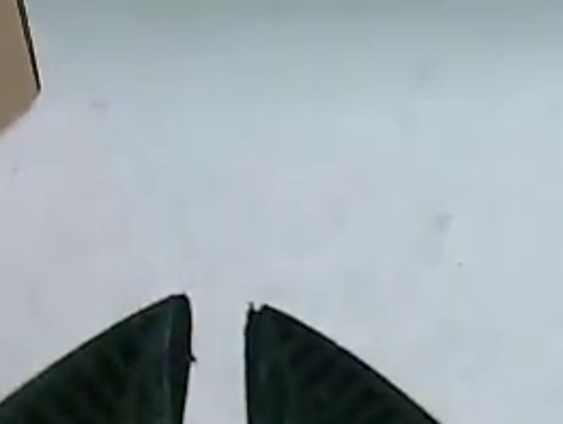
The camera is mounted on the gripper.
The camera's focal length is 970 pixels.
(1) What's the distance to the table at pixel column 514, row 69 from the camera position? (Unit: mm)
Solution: It's about 318 millimeters away.
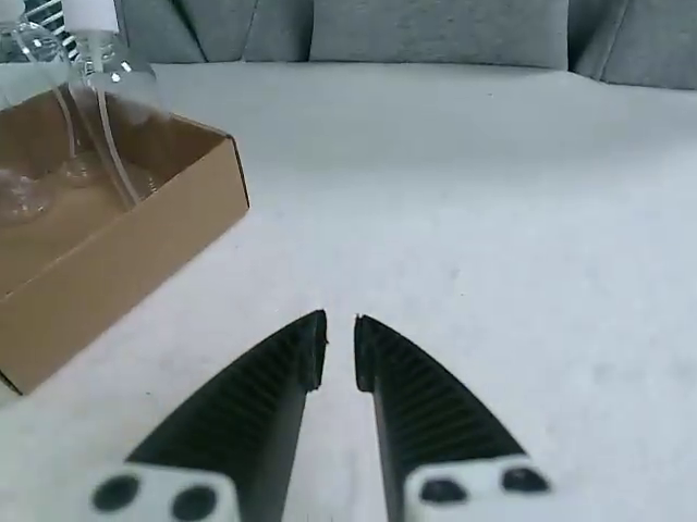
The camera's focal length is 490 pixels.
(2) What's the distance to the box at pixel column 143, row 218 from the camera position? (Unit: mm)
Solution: It's about 241 millimeters away.
